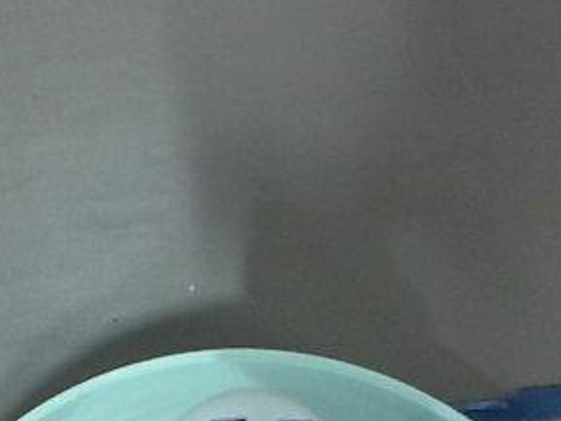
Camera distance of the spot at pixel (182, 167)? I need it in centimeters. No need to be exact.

25

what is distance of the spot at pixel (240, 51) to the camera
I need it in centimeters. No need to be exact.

24

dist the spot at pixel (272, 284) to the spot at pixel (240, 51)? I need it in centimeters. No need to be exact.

7

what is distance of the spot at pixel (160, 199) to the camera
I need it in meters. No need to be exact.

0.25

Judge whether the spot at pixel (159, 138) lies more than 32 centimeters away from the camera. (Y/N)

N.

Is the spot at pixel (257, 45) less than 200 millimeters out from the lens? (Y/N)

N.

